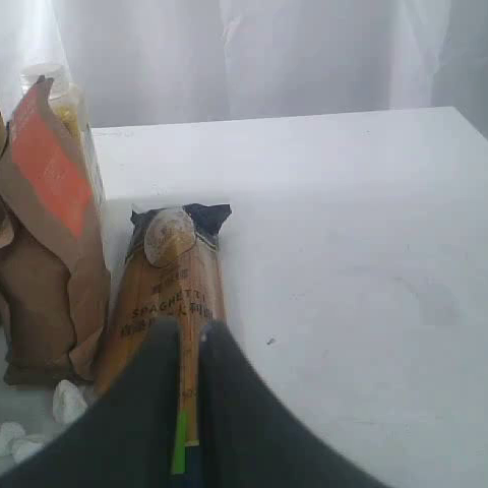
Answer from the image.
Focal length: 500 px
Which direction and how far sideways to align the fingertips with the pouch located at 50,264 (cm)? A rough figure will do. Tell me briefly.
Roughly 8cm to the left for the pouch located at 50,264.
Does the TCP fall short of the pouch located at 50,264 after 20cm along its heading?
No
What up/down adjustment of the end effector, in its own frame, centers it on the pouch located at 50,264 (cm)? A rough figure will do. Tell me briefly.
Shift 5cm down.
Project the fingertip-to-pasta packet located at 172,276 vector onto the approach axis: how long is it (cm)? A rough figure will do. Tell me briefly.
About 23cm.
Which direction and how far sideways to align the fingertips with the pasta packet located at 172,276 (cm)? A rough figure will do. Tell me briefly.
Probably 1cm to the left.
